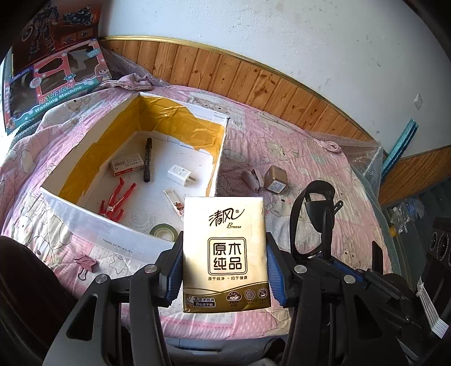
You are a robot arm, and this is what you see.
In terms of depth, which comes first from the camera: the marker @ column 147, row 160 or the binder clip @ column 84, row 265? The binder clip
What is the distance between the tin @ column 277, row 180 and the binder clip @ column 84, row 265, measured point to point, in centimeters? About 43.3 cm
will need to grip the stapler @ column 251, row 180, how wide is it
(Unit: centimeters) About 5.7 cm
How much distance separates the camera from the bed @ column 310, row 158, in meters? About 0.659 m
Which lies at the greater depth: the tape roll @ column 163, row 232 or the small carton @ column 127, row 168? The small carton
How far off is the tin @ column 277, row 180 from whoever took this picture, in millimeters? About 407 mm
